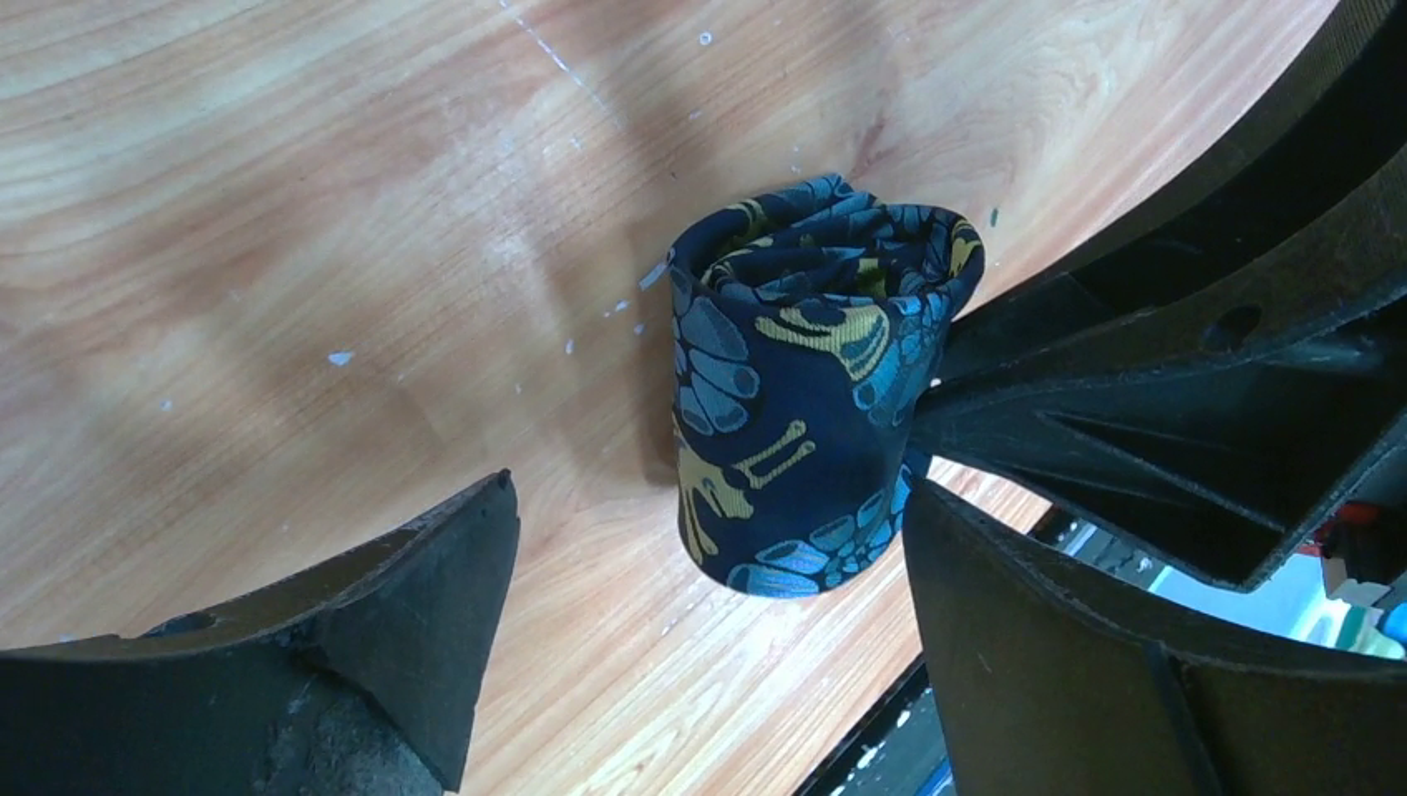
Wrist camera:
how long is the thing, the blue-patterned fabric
Around 10.8 cm.
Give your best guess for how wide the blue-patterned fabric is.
Around 5.1 cm.
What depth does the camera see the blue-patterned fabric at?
Around 16.5 cm.
